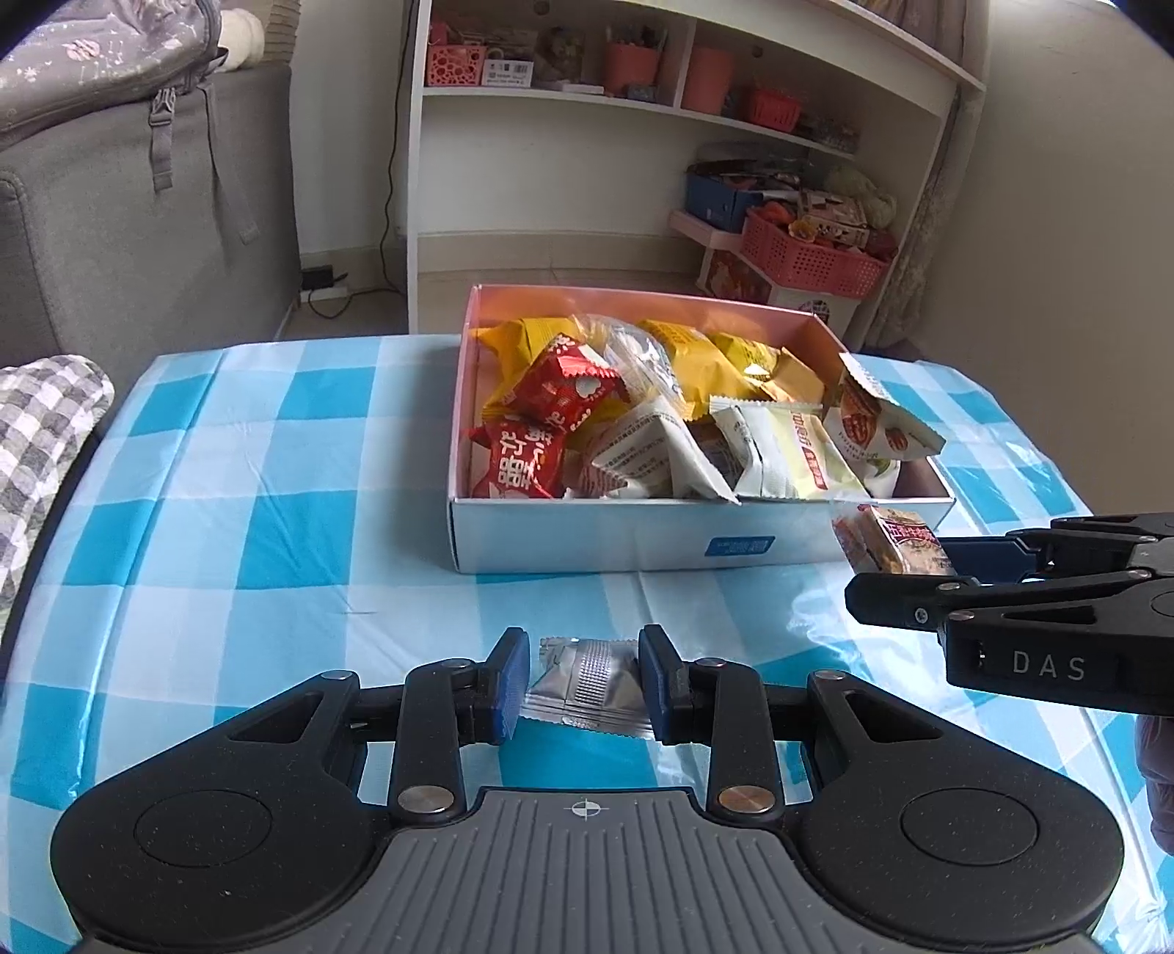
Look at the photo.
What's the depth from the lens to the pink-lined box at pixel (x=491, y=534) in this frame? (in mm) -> 215 mm from the camera.
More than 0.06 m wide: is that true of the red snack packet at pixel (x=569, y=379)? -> Nope.
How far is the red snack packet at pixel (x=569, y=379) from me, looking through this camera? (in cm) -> The depth is 21.9 cm.
